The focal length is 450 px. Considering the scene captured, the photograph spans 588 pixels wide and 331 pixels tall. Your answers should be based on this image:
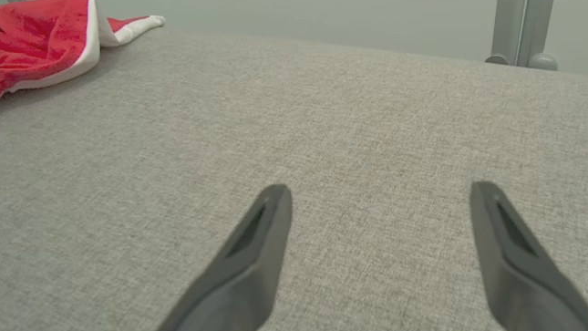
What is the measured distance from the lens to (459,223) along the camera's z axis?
0.176m

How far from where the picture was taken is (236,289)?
3.28 inches

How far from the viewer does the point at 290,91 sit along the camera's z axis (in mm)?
288

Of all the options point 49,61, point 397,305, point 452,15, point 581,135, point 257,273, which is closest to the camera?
point 257,273

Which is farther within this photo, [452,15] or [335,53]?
[452,15]

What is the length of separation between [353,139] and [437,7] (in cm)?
44.9

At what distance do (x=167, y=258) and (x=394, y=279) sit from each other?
9.0 centimetres

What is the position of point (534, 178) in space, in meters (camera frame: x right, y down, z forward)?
(0.109, 0.006, 0.190)

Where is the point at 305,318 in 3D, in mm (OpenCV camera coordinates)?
(4, 52, 154)

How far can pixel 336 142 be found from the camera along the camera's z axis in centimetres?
23.5

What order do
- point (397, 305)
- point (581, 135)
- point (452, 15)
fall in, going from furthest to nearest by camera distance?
1. point (452, 15)
2. point (581, 135)
3. point (397, 305)

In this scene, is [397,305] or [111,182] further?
[111,182]

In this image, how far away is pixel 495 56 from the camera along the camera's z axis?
597 mm

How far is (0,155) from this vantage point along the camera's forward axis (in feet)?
0.887

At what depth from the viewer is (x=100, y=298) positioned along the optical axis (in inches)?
6.96

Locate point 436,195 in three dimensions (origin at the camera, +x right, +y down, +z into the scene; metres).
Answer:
(0.062, 0.013, 0.191)

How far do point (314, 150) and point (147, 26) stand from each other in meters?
0.296

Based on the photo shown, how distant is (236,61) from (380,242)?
20.9 centimetres

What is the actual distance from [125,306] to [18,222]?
0.272 ft

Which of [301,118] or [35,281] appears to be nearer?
[35,281]

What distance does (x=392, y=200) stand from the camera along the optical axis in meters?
0.193

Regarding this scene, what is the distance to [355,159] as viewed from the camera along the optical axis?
220mm
